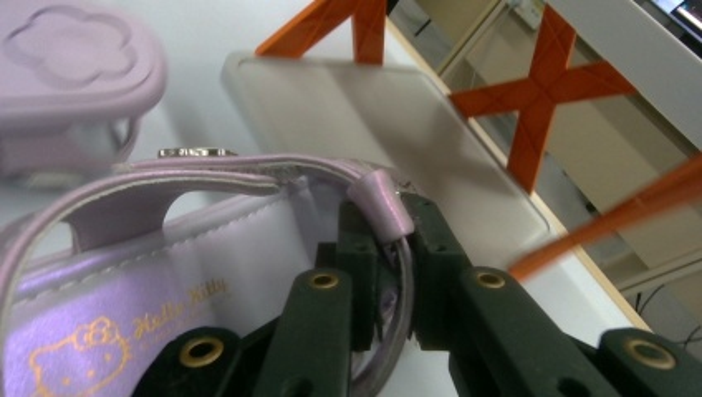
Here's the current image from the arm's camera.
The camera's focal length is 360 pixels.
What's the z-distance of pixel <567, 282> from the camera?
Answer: Close to 13 inches.
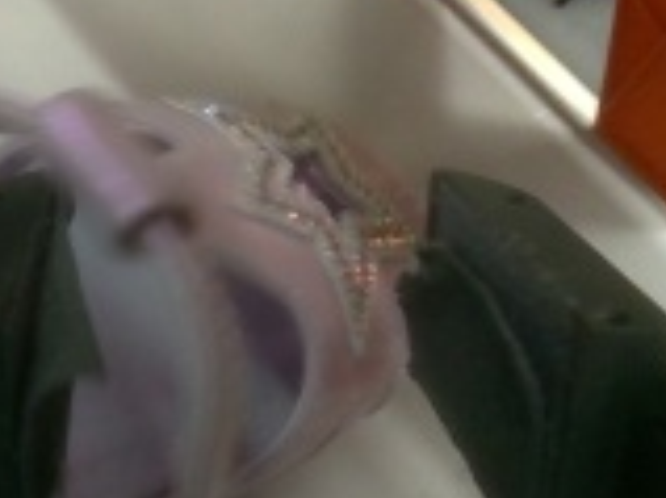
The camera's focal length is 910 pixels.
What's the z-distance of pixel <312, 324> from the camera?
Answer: Close to 5 inches.
